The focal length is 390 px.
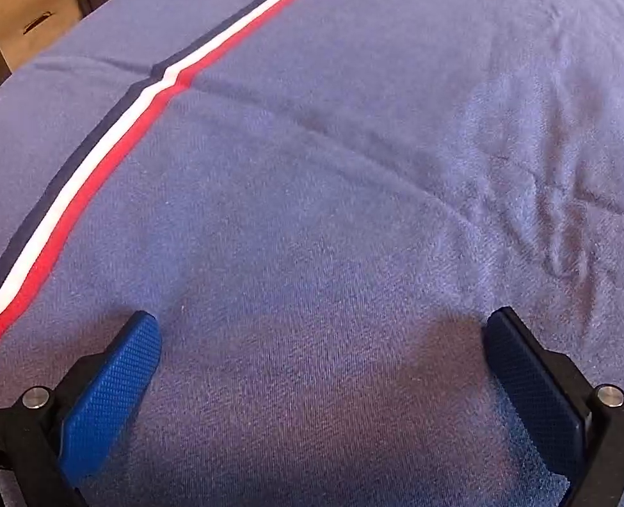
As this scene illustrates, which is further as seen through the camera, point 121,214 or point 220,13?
point 220,13

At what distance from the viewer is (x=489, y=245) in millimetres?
118

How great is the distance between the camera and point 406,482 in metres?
0.085

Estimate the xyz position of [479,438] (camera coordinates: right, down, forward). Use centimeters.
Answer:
(4.3, 5.0, 8.9)

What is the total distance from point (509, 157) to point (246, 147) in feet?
0.332

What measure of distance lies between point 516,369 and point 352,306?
0.048 meters

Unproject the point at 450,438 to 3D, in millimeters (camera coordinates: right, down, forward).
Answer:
(35, 49, 90)

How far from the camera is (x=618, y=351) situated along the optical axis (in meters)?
0.094

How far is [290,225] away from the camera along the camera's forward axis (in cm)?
12.5

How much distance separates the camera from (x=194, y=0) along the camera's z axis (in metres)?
0.213

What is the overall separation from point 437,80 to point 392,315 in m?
0.115

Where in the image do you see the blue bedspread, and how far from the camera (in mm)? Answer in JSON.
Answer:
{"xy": [389, 144], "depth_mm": 141}

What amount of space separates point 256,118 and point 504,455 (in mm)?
145

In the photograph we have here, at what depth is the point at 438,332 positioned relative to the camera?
105 mm

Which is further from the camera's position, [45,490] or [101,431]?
[101,431]

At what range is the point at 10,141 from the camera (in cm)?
15.1

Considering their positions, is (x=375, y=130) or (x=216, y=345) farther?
(x=375, y=130)

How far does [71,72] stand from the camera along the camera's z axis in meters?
0.178
